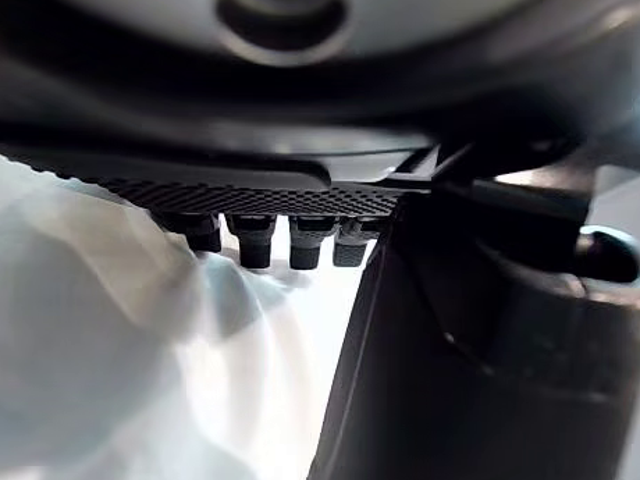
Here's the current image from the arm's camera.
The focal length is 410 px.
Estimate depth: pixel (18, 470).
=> 7.1 cm.
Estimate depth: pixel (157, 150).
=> 5.6 cm.
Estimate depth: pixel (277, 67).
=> 4.7 cm.
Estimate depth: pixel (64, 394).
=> 8.6 cm.
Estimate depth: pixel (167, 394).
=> 9.8 cm.
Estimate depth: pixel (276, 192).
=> 7.0 cm.
